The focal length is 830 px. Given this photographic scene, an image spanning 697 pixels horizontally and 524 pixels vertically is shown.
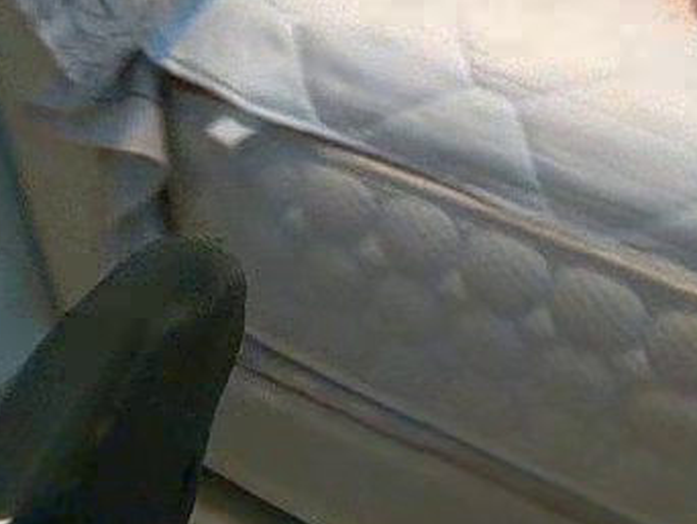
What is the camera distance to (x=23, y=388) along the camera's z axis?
0.231 ft

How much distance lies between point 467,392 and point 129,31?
1.192ft

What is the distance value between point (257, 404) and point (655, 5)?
0.502m

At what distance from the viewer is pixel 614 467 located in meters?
0.591

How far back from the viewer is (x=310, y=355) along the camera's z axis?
72.3 centimetres

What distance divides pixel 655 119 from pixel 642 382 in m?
0.173

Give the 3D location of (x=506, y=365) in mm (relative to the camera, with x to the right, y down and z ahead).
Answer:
(115, 75, 600)

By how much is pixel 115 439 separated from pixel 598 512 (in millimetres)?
622

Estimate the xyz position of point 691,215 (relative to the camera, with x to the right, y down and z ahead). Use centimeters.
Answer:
(20.7, -2.8, 48.4)

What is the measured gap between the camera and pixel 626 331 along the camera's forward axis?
1.729ft

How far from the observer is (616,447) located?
22.80 inches

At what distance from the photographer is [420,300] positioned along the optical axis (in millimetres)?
614

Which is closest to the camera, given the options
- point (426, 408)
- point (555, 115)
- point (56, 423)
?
point (56, 423)

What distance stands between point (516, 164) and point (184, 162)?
0.279 m

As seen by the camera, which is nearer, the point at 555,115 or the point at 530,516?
the point at 555,115

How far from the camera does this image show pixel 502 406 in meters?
0.623

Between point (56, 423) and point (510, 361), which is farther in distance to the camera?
point (510, 361)

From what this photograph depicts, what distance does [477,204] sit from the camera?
21.89 inches

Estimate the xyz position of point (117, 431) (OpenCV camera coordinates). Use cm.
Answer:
(-1.8, 1.3, 6.9)

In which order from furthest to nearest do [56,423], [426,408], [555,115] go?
[426,408], [555,115], [56,423]

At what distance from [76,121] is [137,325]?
0.580 meters

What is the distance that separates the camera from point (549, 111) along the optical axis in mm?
532

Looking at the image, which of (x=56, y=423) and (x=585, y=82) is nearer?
(x=56, y=423)
